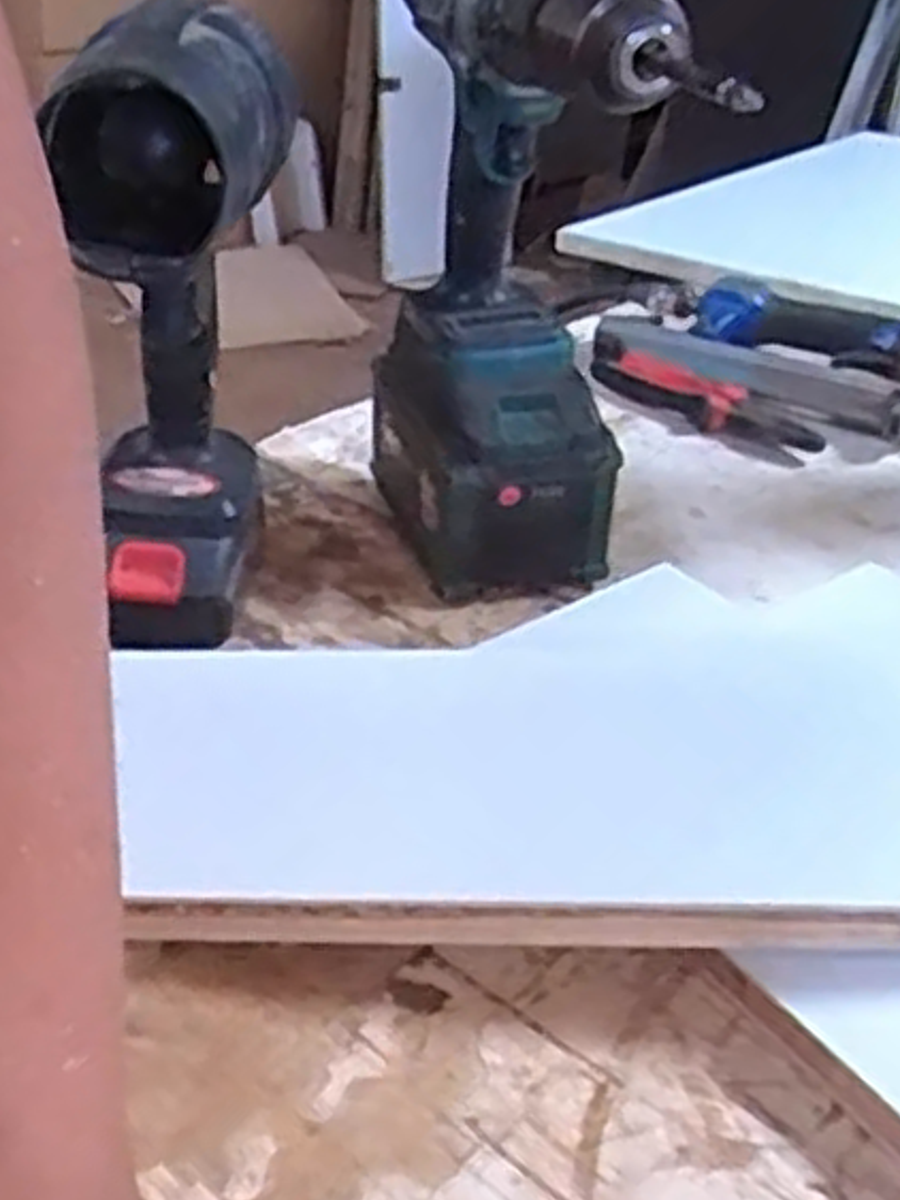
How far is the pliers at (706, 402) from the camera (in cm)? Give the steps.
Edge pixels: (593, 335), (803, 465)
Actual span across the line of sight ≈ 15.2 cm
Span in the image = √((803 − 593)² + (465 − 335)²) = 247 px
Focal length ≈ 1340 px
Depth = focal length × actual span / span in the image = 1340 × 15.2 / 247 = 82.5 cm
